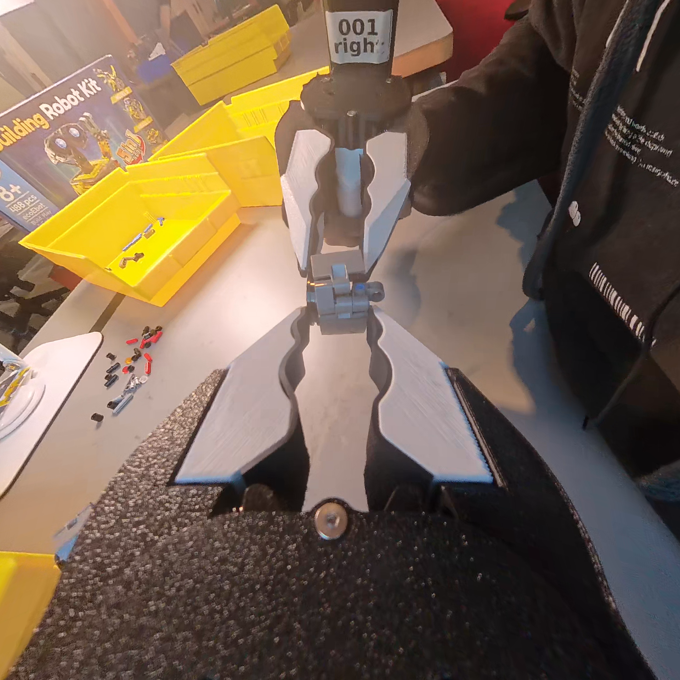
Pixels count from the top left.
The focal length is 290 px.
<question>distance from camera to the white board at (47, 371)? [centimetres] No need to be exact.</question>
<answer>That's 40 centimetres.</answer>
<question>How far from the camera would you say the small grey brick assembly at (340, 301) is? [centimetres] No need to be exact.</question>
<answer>13 centimetres, roughly.</answer>
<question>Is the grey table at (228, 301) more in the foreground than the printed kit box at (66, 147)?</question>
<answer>Yes.</answer>
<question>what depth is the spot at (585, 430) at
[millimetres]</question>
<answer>It's about 168 millimetres away.</answer>
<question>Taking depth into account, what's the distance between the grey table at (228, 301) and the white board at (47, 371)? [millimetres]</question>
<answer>Around 282 millimetres.</answer>
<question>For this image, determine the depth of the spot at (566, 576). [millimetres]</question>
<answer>It's roughly 49 millimetres from the lens.</answer>
